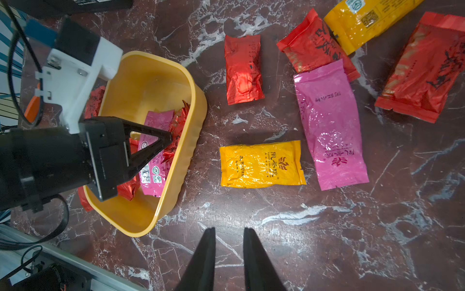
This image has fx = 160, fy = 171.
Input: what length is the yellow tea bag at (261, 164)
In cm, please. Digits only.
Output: 10.6
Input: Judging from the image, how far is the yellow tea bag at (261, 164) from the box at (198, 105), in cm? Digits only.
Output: 11.5
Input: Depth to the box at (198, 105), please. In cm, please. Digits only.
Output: 23.1
